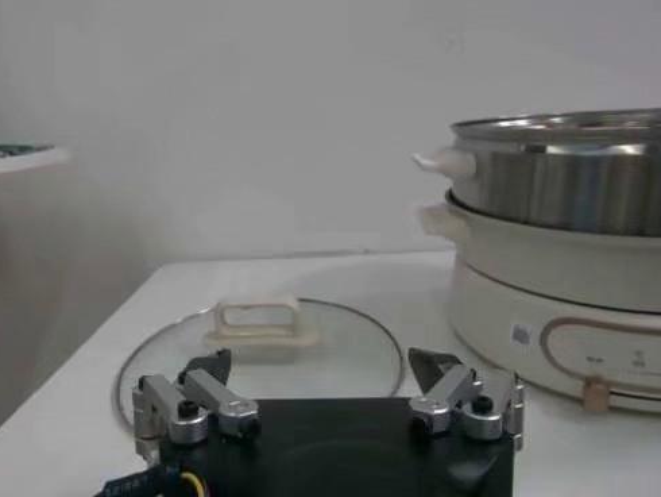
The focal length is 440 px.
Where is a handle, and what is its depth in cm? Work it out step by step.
Position in the image: (448, 161)
Endpoints: (417, 164), (475, 164)
Size in pixels = 475 - 417 = 58 px
Actual size ~ 5.1 cm
Distance from the camera = focal length * actual size / size in pixels = 440 * 5.1 / 58 = 38.7 cm
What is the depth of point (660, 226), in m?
0.29
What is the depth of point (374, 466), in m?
0.14
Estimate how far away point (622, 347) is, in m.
0.32
